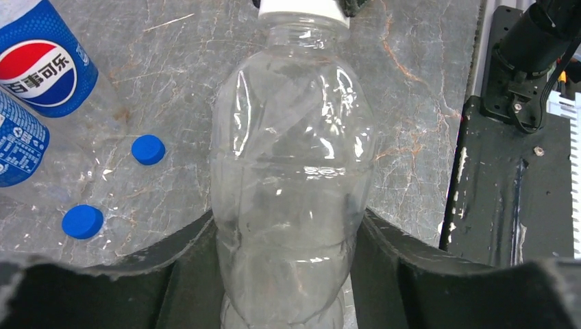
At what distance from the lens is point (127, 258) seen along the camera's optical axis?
0.253ft

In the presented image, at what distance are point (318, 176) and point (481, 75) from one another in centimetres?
37.9

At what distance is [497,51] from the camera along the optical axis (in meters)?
0.366

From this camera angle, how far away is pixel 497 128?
1.102ft

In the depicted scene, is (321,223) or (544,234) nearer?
(321,223)

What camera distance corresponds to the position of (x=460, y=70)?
373mm

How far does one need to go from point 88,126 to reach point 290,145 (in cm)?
27.2

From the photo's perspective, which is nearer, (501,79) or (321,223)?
(321,223)

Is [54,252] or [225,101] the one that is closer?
[225,101]

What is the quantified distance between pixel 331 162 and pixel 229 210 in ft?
0.116

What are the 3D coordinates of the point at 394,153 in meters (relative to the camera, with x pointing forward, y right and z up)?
(0.318, 0.106, 0.013)

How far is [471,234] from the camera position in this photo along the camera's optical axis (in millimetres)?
283

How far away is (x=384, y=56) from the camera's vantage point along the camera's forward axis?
14.88 inches

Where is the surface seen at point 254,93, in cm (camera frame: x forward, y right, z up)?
(8.9, -1.2, 2.2)

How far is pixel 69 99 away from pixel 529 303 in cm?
30.6

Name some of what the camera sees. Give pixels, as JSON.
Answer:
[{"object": "small clear unlabelled bottle", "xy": [291, 157]}]

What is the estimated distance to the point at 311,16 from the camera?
3.68 inches

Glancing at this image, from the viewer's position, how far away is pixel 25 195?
0.784ft
